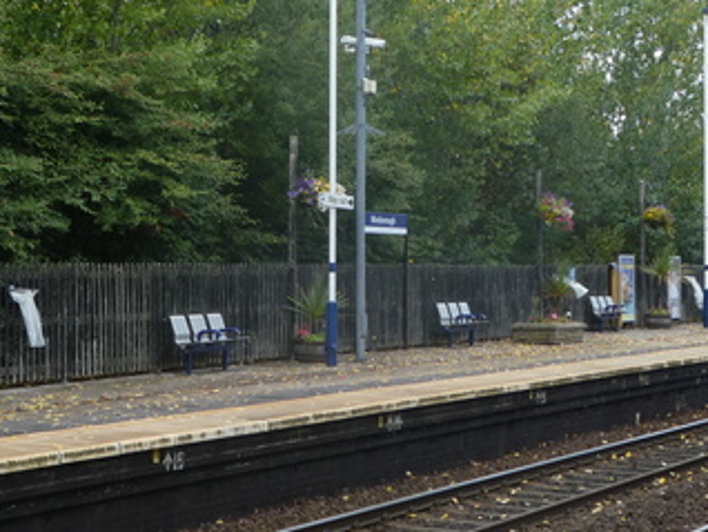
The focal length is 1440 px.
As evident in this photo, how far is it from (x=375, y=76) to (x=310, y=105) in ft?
15.3

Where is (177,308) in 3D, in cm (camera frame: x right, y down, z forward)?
(-298, 71, 2428)

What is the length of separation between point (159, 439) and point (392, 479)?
13.7 feet

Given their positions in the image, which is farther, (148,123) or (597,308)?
(597,308)

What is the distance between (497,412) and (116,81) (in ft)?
31.6

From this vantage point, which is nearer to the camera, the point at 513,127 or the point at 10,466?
the point at 10,466

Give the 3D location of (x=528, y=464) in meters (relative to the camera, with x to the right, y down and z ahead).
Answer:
(2.02, 2.29, 16.69)

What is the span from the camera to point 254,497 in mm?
13372

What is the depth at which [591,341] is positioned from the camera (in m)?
34.8

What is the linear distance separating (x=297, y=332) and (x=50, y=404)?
9650 millimetres

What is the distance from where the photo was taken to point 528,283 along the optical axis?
120ft

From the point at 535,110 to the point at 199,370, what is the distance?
20.8 metres

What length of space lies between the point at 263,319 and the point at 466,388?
9.75 metres

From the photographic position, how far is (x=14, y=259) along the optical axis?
23.3m

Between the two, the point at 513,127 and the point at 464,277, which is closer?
the point at 464,277

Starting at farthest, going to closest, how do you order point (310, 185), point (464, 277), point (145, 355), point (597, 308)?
point (597, 308)
point (464, 277)
point (310, 185)
point (145, 355)

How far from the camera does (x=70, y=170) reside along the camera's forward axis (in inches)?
925

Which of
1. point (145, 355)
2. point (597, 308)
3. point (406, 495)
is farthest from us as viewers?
point (597, 308)

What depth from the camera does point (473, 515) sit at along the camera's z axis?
13.2m

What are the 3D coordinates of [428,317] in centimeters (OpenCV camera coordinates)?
(167, 114, 3230)

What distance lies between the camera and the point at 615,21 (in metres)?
57.9

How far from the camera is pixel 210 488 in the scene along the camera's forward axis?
12751 mm

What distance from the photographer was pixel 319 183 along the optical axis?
27.6 metres
